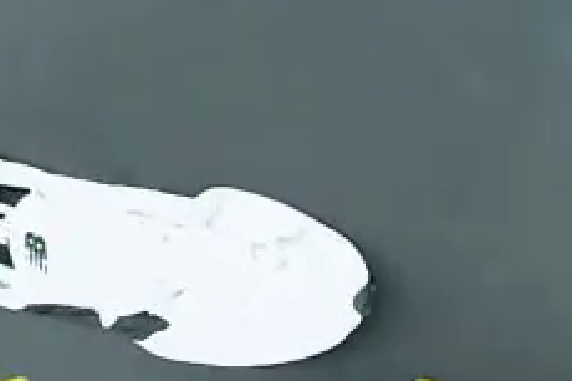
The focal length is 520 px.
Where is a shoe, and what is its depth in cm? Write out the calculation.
Pixel: (222, 277)
Edge pixels: (114, 331), (132, 187)
Size in the image = sqrt((132 - 114)^2 + (331 - 187)^2) = 145 px
Physical size: about 8.3 cm
Distance = focal length * physical size / size in the image = 520 * 8.3 / 145 = 29.8 cm
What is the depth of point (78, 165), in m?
0.365
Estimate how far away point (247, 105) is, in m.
0.355
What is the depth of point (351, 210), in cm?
34.5
